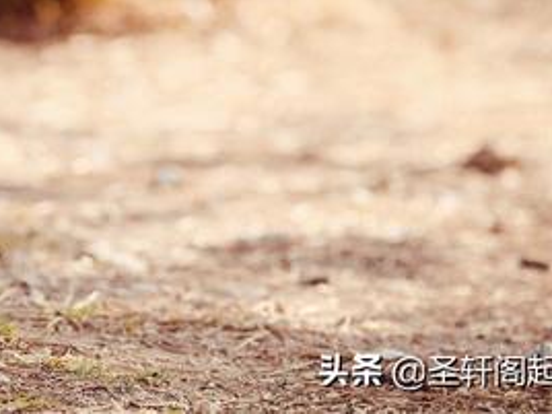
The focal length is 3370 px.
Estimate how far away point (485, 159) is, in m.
9.391
